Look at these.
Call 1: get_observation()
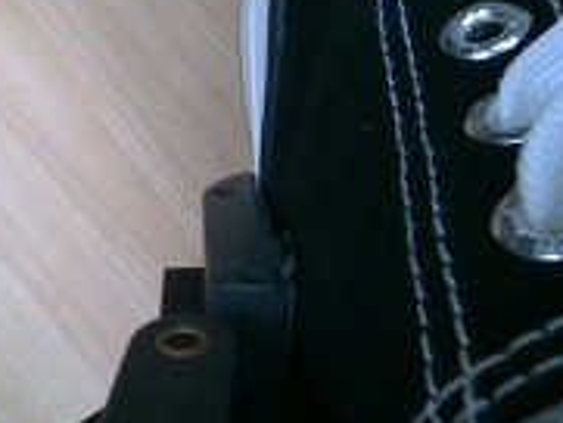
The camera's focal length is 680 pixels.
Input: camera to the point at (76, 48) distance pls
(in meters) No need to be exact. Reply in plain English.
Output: Depth: 0.20 m.
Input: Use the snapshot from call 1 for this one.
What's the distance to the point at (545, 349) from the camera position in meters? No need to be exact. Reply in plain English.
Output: Roughly 0.07 m.
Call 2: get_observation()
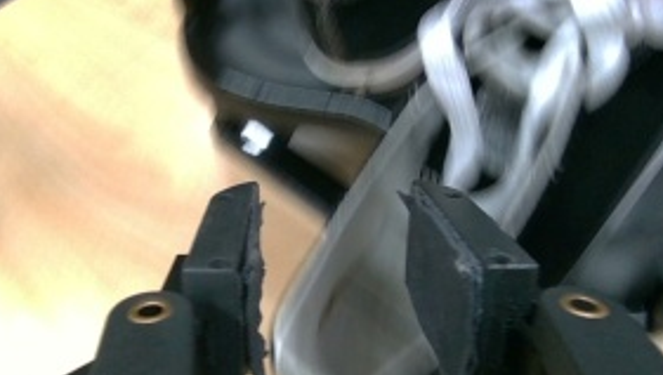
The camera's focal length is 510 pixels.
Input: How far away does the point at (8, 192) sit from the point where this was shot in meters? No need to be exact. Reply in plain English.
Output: Looks like 0.34 m.
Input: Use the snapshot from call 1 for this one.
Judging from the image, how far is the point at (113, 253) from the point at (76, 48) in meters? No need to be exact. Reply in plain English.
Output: Close to 0.06 m.
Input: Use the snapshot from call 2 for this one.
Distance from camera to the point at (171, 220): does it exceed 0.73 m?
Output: No.
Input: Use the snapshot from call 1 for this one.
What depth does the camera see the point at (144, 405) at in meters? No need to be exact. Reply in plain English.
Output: 0.06 m, roughly.
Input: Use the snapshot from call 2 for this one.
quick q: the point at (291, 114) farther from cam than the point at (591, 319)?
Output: Yes.
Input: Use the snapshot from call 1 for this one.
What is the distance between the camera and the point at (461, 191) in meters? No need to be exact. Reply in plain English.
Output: It's 0.08 m away.
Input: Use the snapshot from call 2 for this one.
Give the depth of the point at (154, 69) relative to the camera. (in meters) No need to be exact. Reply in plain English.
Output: Close to 0.39 m.
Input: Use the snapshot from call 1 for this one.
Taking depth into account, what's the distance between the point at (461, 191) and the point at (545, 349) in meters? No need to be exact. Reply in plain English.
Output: Around 0.02 m, point to point.
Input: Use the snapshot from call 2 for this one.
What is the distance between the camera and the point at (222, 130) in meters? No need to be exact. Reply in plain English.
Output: Around 0.36 m.
